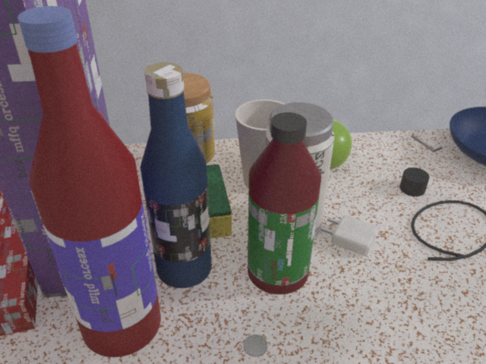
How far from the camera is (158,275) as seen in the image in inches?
20.38

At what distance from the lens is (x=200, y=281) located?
20.17 inches

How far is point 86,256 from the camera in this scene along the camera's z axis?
14.26 inches

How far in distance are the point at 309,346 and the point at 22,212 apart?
285 mm

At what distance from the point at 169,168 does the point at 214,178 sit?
0.569ft

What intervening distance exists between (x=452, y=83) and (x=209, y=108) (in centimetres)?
66.6

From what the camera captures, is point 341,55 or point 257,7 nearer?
point 257,7

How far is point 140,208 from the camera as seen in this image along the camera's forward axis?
37.8cm

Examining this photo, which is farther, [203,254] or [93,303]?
[203,254]

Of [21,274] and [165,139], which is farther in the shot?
[21,274]

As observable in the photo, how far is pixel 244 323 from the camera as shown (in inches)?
18.71

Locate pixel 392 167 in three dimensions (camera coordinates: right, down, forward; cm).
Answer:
(20.7, -2.0, 67.4)

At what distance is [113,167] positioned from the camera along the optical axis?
1.110 feet

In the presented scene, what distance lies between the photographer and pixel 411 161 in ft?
2.249

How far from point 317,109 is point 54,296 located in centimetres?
32.9

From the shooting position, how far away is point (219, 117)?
105.3 centimetres

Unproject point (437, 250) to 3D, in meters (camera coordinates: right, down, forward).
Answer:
(0.219, 0.077, 0.549)
